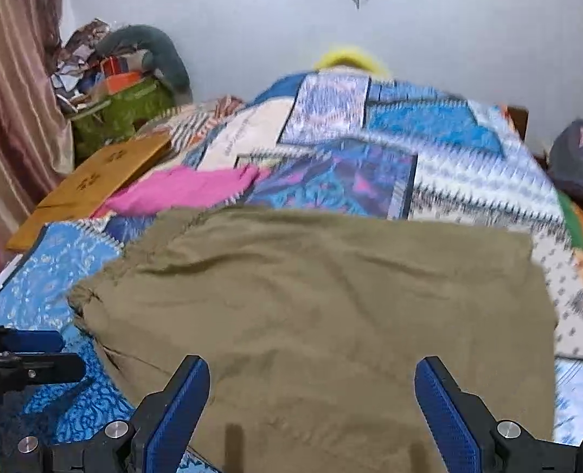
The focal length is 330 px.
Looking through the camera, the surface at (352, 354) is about 187 millimeters away.
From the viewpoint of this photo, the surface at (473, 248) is 296 millimeters away.
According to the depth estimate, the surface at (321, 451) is 135 millimeters from the camera.
